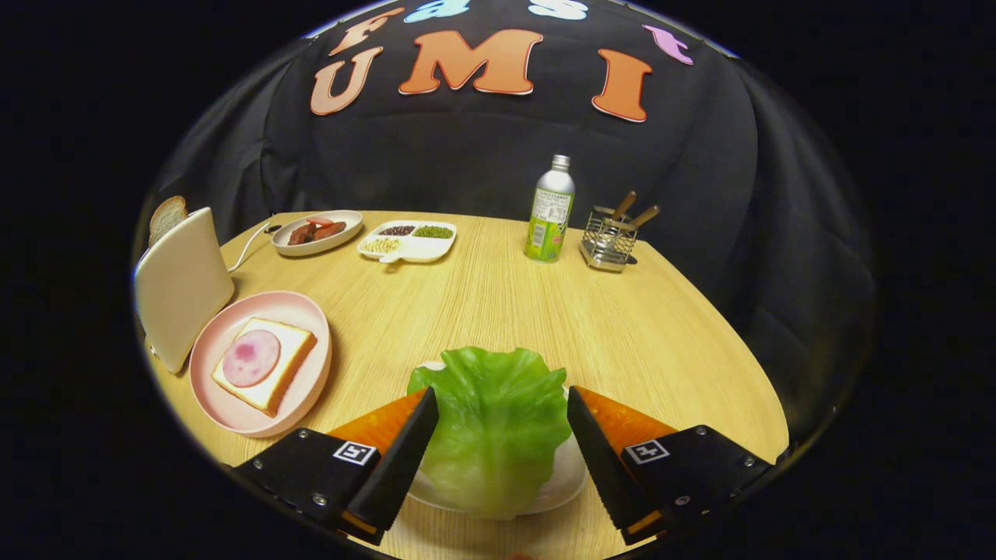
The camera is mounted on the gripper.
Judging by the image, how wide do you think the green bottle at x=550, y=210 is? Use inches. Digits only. 2.5
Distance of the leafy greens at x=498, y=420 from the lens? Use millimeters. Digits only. 158
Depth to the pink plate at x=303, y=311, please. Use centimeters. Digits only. 22.7
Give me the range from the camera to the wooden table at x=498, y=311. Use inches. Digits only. 12.1
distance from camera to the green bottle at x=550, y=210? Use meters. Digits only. 0.377
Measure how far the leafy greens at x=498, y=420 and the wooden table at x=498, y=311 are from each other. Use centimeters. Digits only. 16.7
